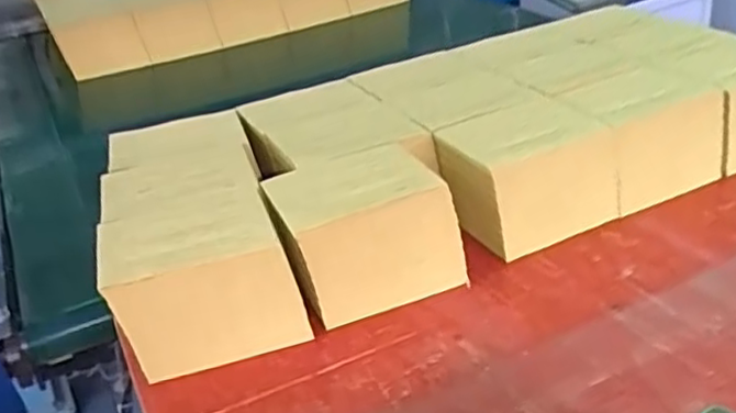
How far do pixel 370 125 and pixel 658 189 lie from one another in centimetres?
34.3

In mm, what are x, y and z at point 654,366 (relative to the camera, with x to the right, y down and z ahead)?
(248, 138, 637)

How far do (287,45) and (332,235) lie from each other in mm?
1097

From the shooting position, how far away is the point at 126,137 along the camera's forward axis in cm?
89.6

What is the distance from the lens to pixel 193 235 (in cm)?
68.4

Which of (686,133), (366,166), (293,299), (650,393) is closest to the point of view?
(650,393)

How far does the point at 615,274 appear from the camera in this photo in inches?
29.96

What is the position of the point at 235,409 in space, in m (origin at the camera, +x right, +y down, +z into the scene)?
(-0.116, 0.177, 0.644)

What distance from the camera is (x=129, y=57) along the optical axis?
1.487 m

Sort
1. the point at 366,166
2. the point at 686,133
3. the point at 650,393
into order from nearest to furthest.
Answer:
the point at 650,393 → the point at 366,166 → the point at 686,133

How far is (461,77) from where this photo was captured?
3.084 feet

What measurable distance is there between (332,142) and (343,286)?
7.09 inches

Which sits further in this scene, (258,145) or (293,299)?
(258,145)

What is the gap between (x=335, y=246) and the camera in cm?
70.7

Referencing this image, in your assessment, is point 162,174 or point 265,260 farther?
point 162,174

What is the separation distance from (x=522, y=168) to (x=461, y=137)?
0.083 meters

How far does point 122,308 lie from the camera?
2.109ft

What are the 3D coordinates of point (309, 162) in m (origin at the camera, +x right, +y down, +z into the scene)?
(-0.063, -0.048, 0.789)

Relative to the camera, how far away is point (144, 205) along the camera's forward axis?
29.02 inches

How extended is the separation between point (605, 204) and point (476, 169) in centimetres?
17.7

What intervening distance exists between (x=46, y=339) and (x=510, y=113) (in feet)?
1.872

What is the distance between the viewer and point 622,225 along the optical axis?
0.838 meters

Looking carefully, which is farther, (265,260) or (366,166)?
(366,166)
